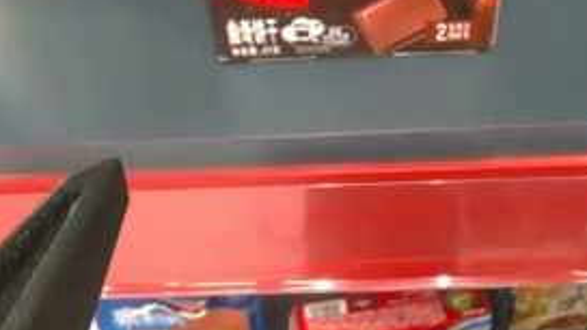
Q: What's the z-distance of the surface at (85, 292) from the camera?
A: 4.2 inches
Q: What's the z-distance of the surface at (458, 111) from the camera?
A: 8.3 inches
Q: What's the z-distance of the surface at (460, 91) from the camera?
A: 8.5 inches
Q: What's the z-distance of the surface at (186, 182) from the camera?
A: 8.3 inches
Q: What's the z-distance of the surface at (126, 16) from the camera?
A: 10.5 inches
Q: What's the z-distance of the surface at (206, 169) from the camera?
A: 8.4 inches
